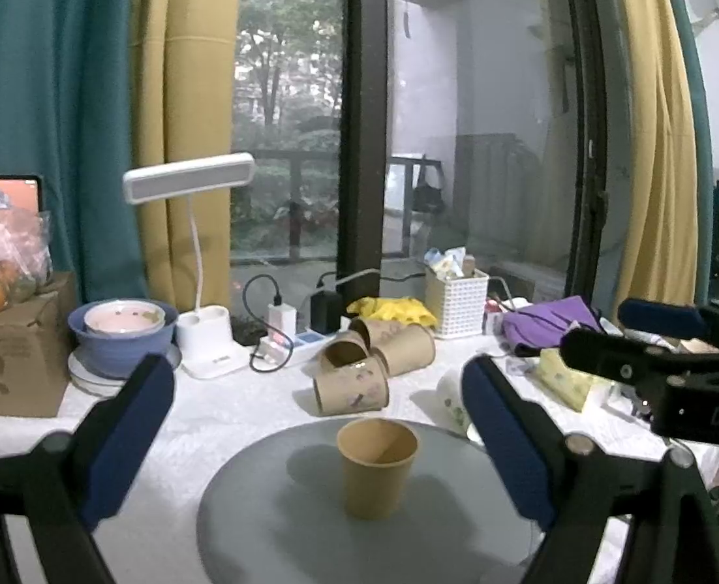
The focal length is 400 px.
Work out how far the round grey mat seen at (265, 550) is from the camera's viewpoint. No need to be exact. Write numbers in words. Twenty-eight centimetres.
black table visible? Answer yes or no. No.
